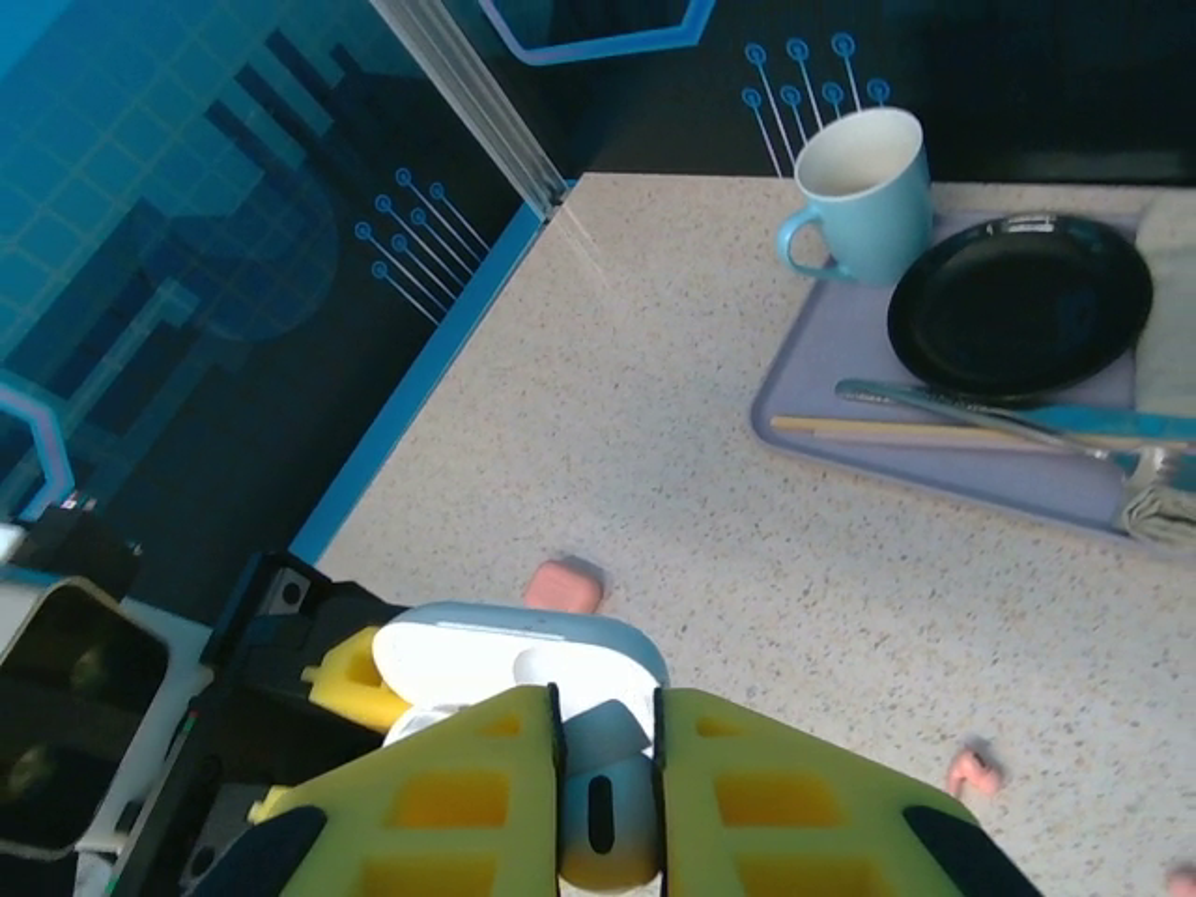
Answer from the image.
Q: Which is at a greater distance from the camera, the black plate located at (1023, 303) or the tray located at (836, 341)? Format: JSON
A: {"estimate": "tray"}
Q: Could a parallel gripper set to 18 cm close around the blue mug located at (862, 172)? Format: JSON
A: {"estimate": true}
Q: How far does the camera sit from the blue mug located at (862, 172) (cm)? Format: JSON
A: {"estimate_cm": 51.5}
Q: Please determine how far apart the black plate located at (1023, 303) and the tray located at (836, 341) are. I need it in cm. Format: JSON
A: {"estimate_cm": 12.3}
